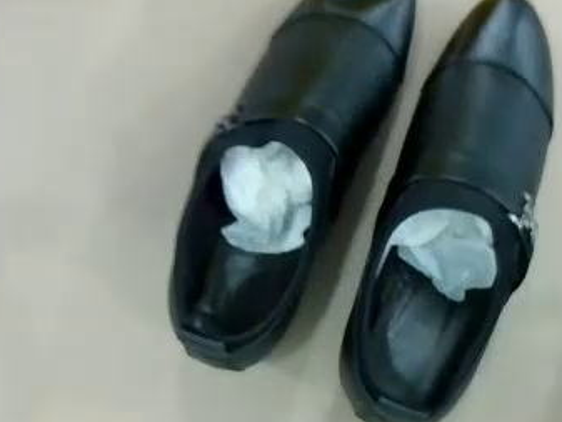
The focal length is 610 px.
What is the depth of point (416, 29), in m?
0.38
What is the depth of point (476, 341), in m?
0.30
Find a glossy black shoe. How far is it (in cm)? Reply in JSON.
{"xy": [321, 90], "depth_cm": 30.5}
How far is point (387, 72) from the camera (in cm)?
33.4
